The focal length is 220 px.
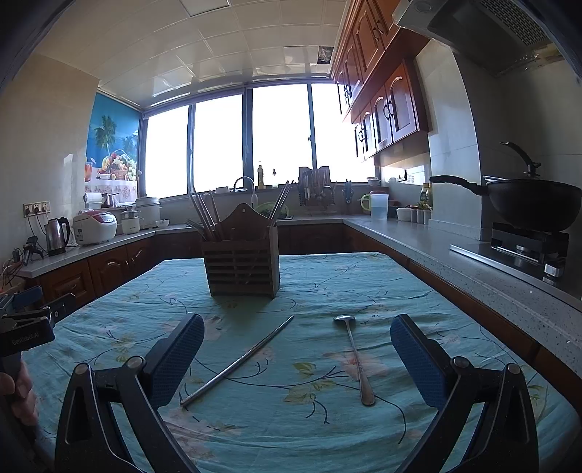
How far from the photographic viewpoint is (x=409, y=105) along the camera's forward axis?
0.79m

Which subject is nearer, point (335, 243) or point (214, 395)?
point (214, 395)

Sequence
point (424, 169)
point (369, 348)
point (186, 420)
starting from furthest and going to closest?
point (424, 169) > point (369, 348) > point (186, 420)

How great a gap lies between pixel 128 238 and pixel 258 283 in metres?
1.23

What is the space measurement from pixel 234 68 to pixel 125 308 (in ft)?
6.96

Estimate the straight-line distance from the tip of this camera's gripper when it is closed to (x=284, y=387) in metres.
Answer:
0.12

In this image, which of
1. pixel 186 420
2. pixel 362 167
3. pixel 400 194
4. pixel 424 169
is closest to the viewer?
pixel 186 420

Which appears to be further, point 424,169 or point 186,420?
point 424,169

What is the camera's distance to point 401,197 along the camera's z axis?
1585 millimetres

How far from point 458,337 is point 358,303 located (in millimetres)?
179

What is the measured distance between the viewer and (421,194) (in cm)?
116.2

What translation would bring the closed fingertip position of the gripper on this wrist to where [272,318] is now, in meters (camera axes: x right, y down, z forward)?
(-0.035, 0.070, 0.203)

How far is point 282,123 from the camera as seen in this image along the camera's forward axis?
190.6cm

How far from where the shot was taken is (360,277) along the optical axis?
1.592 feet

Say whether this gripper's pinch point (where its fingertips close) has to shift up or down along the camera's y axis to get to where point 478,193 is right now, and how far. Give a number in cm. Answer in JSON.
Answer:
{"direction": "up", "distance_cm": 18.6}

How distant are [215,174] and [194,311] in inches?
76.90

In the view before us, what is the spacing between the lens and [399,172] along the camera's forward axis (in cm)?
157.4

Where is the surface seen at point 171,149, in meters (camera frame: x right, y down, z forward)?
(-1.308, -1.051, 1.933)

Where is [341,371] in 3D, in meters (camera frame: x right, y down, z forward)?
(0.048, 0.128, 0.207)

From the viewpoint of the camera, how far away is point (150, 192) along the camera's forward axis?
202.3 centimetres

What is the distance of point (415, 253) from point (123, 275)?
4.826 feet

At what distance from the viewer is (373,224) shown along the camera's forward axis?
3.303ft

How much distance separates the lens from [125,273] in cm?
108.7

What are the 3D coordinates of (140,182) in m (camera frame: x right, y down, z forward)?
(-1.707, -0.732, 1.959)

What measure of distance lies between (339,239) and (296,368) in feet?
4.12

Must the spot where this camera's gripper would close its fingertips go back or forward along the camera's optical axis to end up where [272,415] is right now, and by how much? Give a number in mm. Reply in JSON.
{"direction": "forward", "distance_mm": 25}
